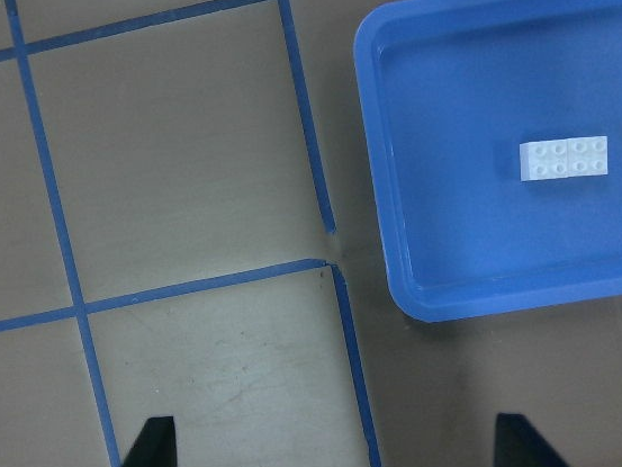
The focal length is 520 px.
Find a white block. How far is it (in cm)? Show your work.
Location: (548, 159)
Edges: (521, 162), (607, 154)
Size in pixels = sqrt((607 - 521)**2 + (162 - 154)**2) = 86 px
True size ~ 6.9 cm
Distance = focal length * true size / size in pixels = 520 * 6.9 / 86 = 41.7 cm
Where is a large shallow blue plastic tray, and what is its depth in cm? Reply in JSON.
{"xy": [472, 73], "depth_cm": 45.1}
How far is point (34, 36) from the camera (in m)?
0.464
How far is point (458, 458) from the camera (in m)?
0.477
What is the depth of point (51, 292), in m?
0.481
